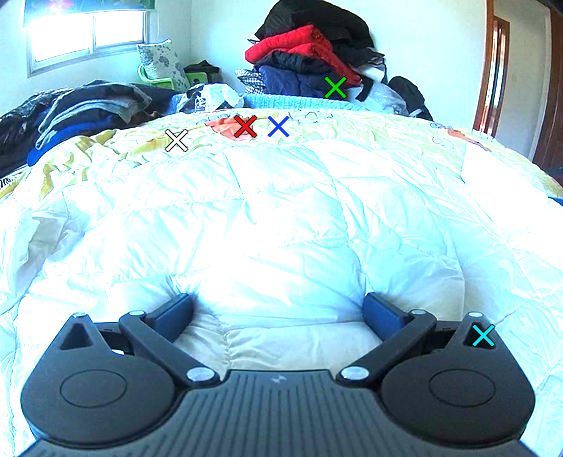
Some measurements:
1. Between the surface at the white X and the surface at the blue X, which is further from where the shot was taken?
the surface at the blue X
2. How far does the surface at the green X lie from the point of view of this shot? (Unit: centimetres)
129 cm
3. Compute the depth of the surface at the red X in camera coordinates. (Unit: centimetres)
44 cm
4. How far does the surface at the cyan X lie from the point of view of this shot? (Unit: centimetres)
7 cm
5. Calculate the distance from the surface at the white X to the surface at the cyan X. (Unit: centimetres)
42 cm
